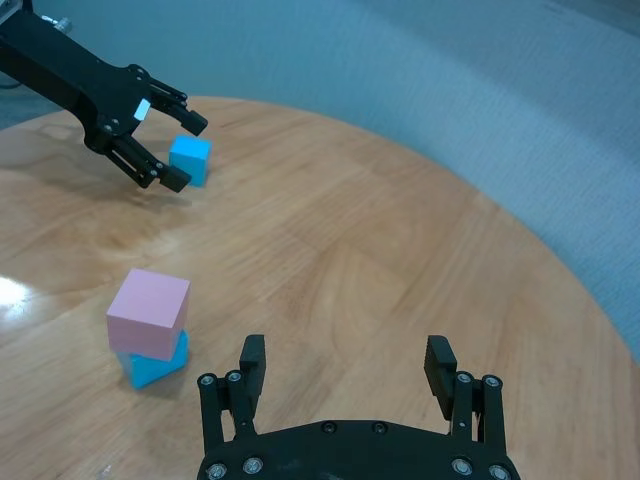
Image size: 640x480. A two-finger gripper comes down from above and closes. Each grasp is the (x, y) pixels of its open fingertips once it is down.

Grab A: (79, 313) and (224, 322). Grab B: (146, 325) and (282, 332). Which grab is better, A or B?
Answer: A

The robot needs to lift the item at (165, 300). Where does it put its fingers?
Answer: [[99, 322], [200, 346]]

